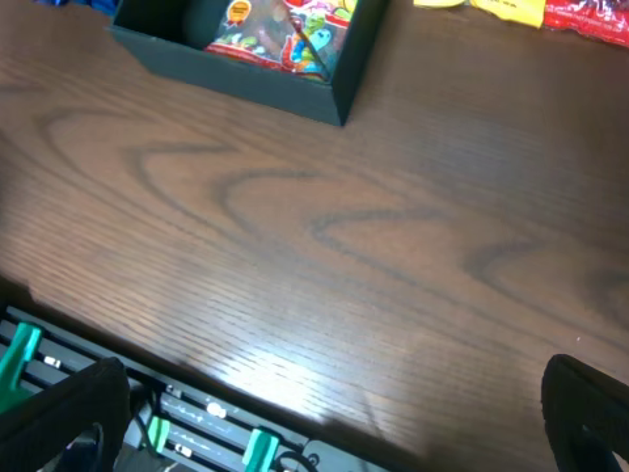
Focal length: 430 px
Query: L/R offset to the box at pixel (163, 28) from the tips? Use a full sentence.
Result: Measured left/right from the fingertips, the box at pixel (163, 28) sits 0.16 m to the left.
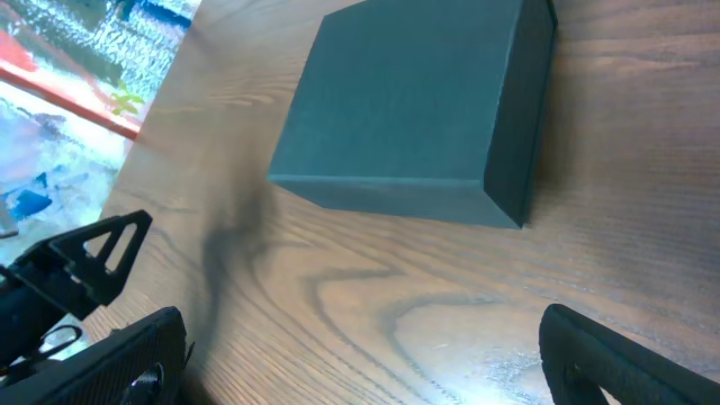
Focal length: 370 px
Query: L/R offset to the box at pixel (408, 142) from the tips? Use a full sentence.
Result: Measured left/right from the fingertips, the box at pixel (408, 142) sits 0.03 m to the right.
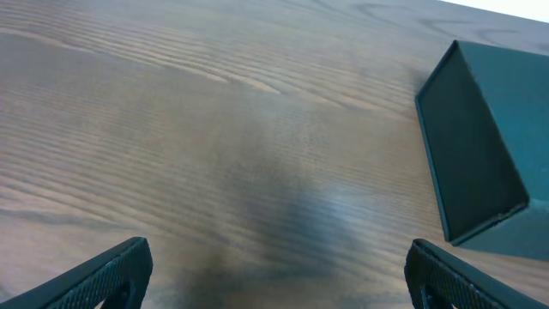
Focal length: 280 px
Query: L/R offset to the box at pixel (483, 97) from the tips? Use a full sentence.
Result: Measured left/right from the fingertips, the box at pixel (483, 97) sits 0.17 m to the right.
